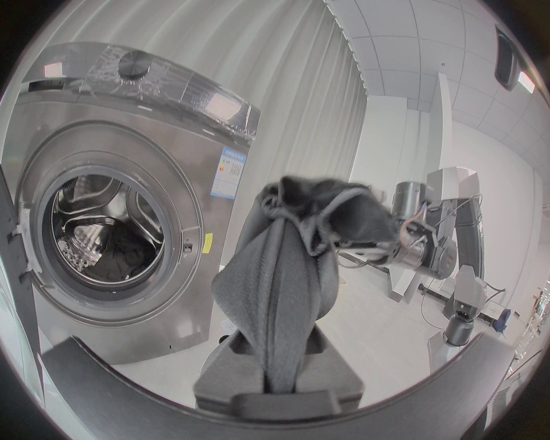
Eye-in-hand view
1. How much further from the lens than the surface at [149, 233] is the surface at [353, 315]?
~16.7 in
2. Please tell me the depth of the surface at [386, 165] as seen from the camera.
~75.3 in
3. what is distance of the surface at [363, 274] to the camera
~68.3 in
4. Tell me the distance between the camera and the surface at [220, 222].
~14.1 in
